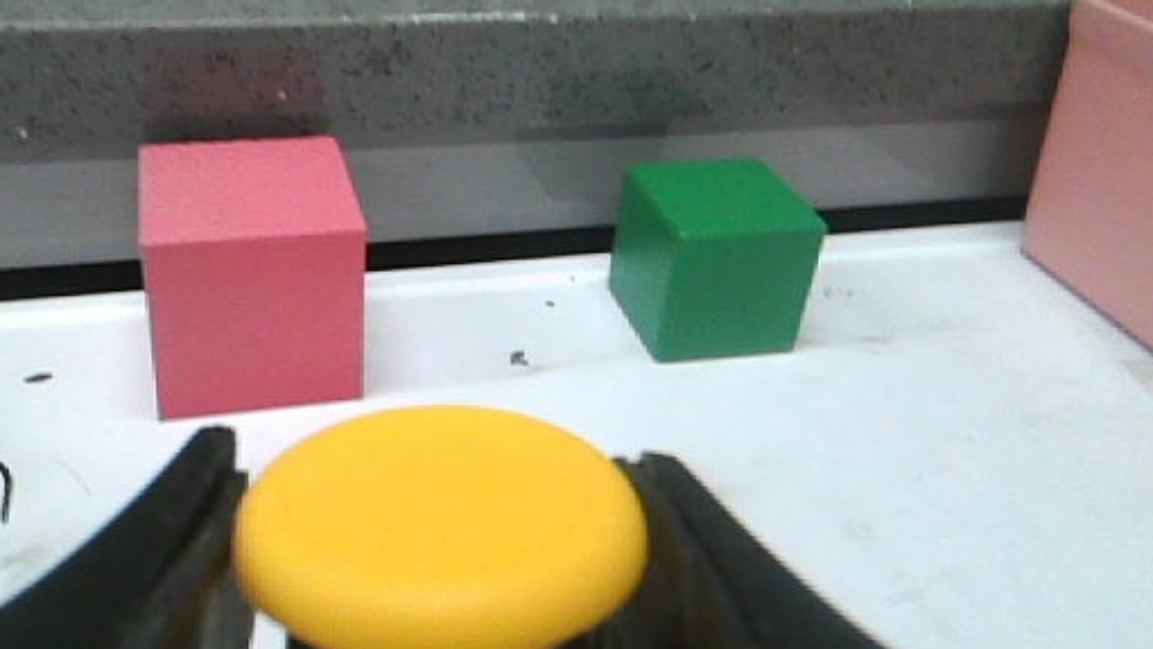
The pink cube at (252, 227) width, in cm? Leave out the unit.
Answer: 5.7
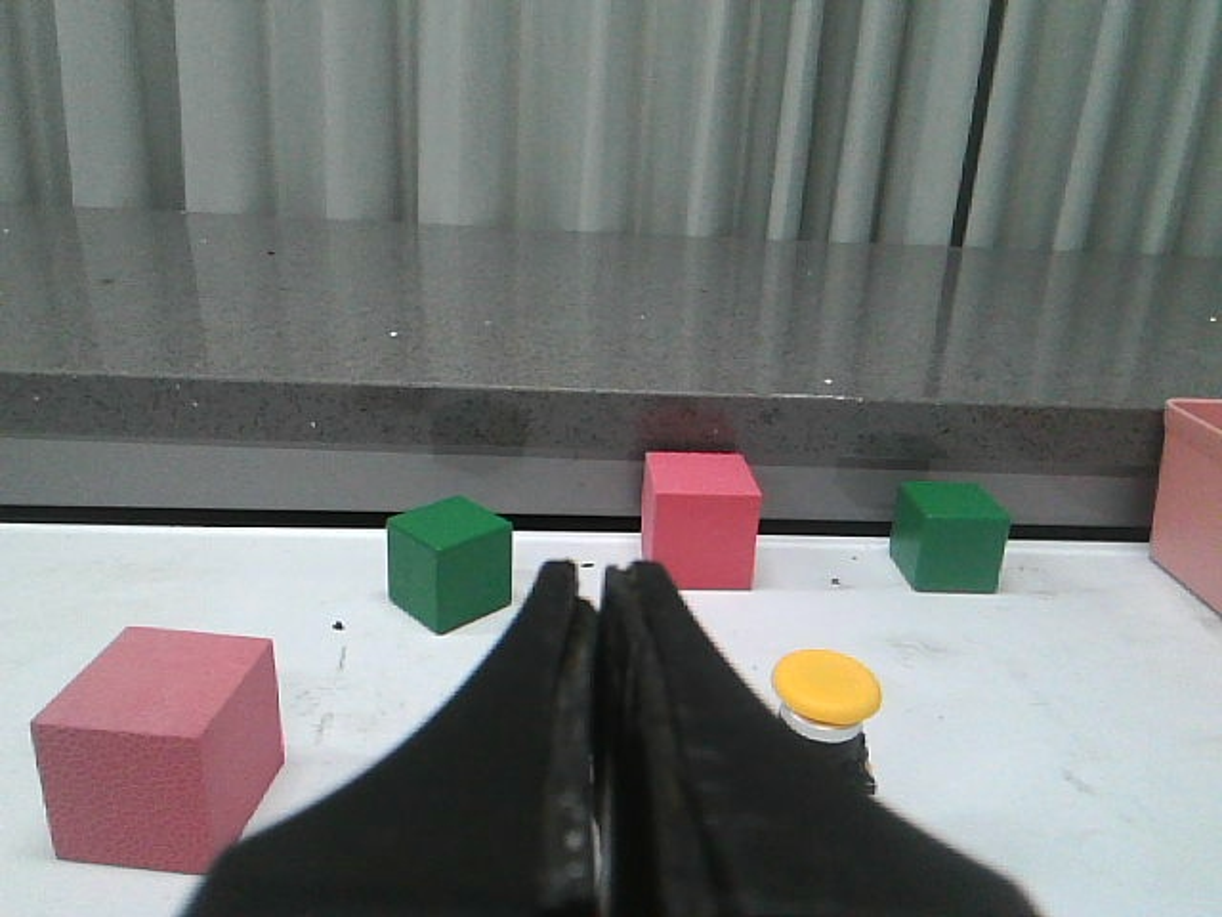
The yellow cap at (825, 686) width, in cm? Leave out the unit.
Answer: 3.6
